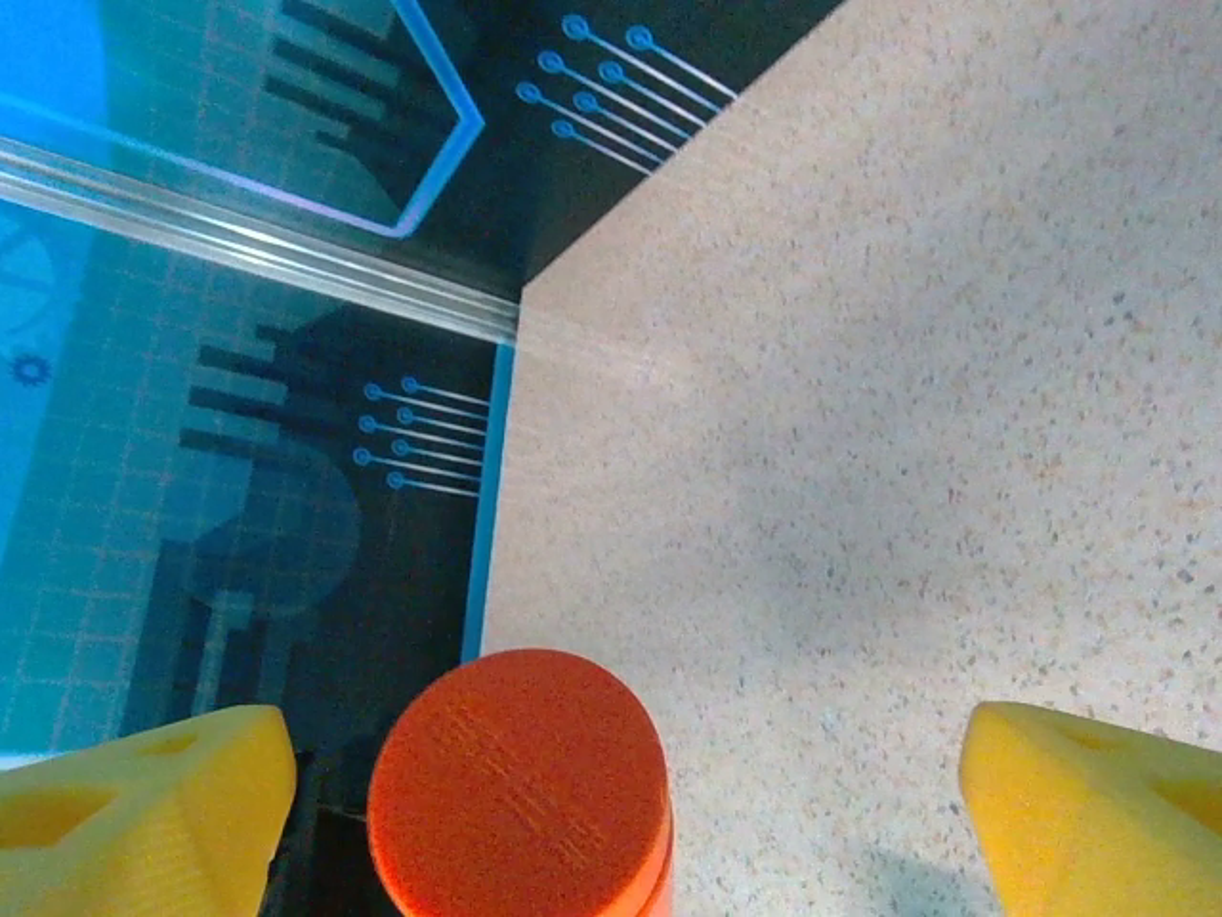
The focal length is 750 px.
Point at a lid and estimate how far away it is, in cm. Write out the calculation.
Location: (520, 780)
Endpoints: (371, 783), (669, 783)
Span in the image = 669 - 371 = 298 px
Actual span ≈ 4.9 cm
Distance from the camera = focal length · actual span / span in the image = 750 · 4.9 / 298 = 12.3 cm
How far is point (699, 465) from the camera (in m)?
0.490
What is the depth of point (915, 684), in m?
0.321
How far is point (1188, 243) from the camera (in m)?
0.262
